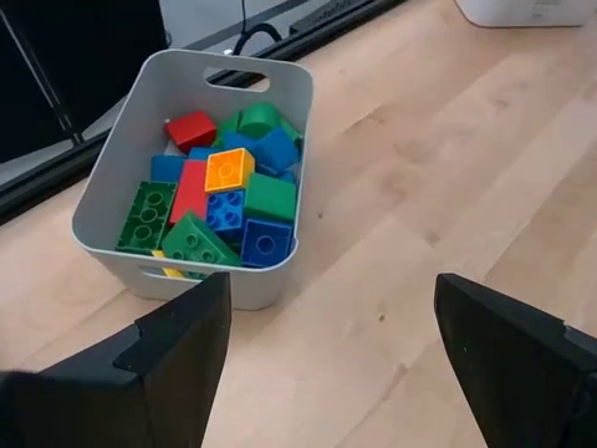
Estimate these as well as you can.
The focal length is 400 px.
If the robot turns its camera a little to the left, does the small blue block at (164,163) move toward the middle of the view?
yes

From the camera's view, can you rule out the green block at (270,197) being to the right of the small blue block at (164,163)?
no

